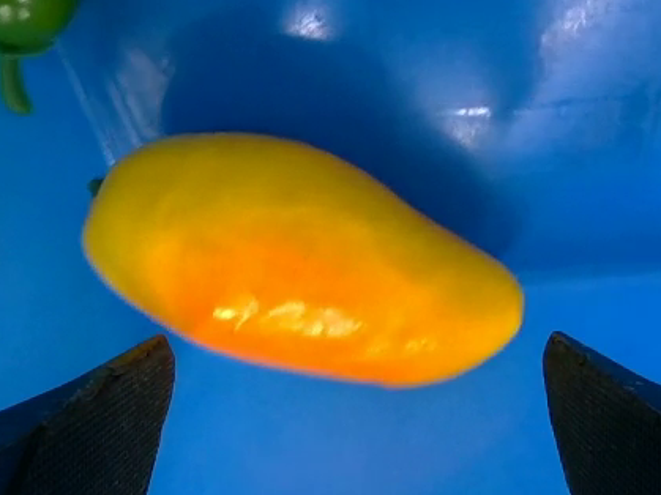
<question>What's the depth of the yellow-orange oval toy fruit @ (x=257, y=245) in this frame in centimetres?</question>
<answer>13.6</answer>
<question>Next: overall length of the yellow-orange oval toy fruit @ (x=257, y=245). Give it in centimetres.</question>
<answer>11.4</answer>
<question>For my lab report, what is the width of the yellow-orange oval toy fruit @ (x=257, y=245) in centimetres?</question>
<answer>5.4</answer>
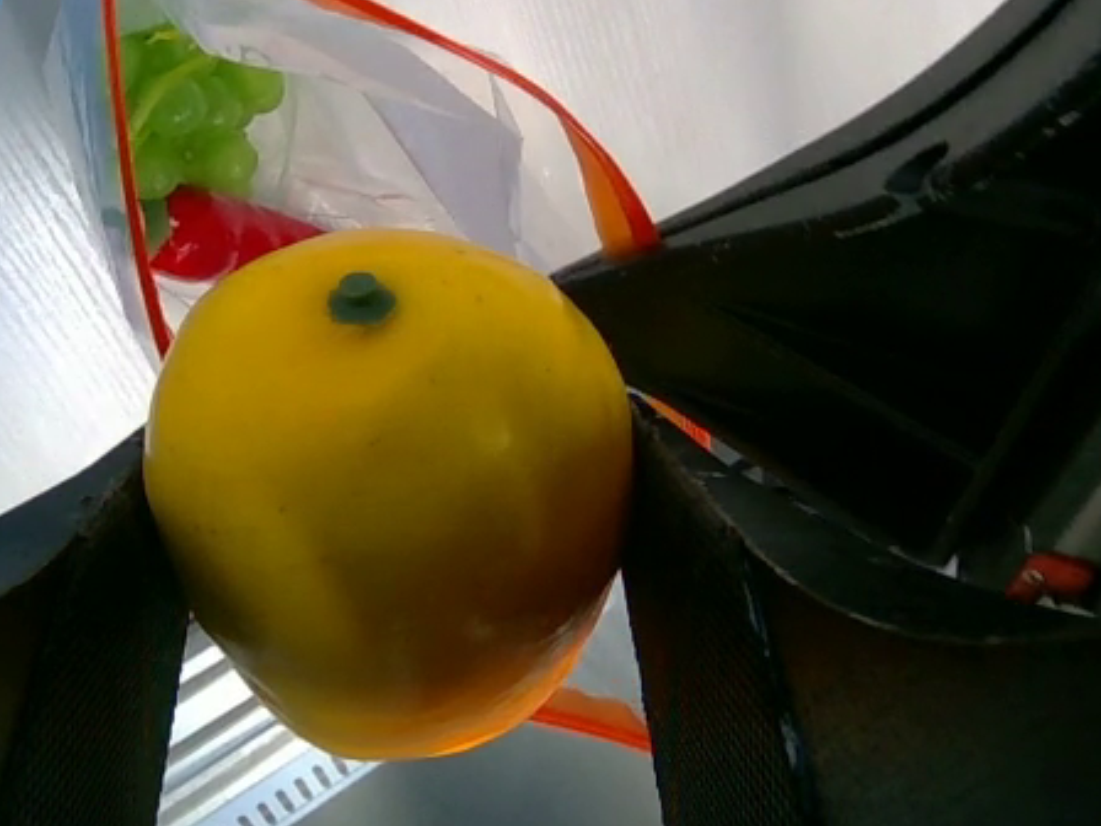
<question>What's the depth of the yellow-orange oval toy fruit @ (x=391, y=443) in this frame in centimetres?</question>
<answer>9.9</answer>
